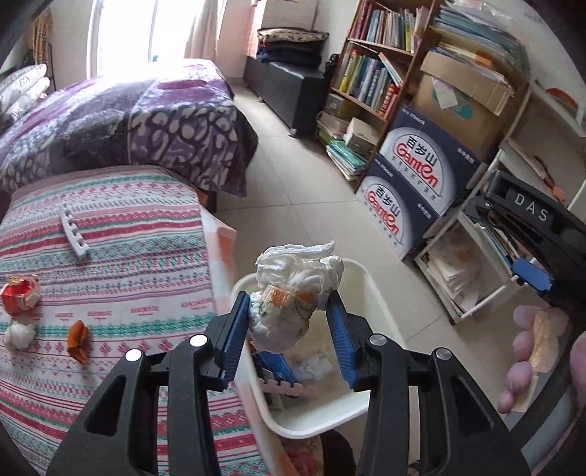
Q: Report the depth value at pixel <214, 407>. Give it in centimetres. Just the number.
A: 18.6
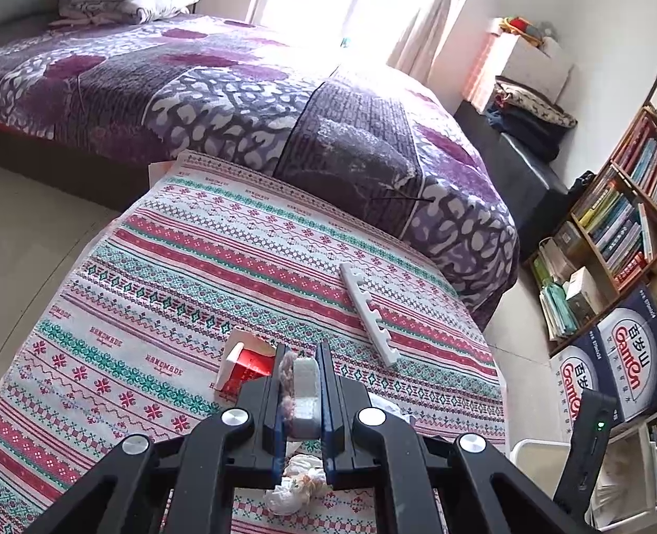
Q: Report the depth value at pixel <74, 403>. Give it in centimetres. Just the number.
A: 21.2
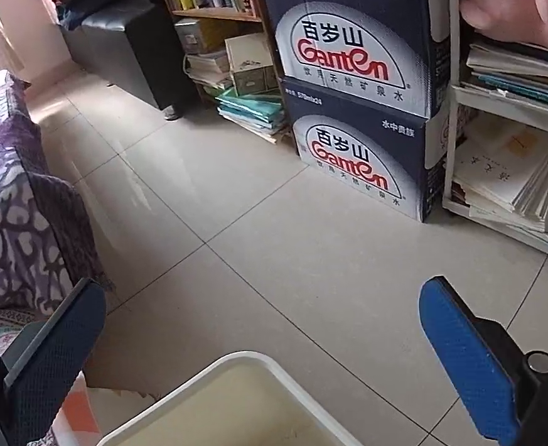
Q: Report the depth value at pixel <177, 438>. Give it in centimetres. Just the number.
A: 36.2
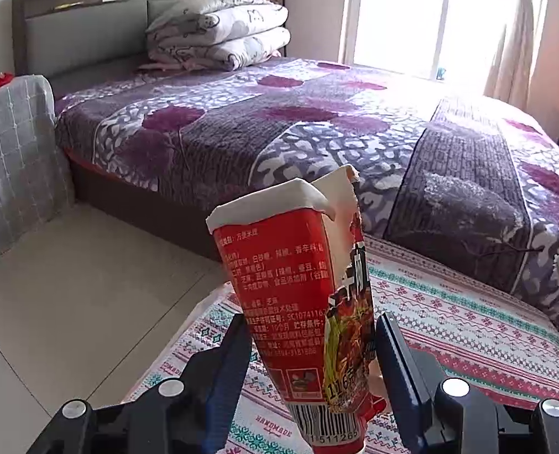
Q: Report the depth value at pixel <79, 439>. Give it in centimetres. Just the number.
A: 5.4
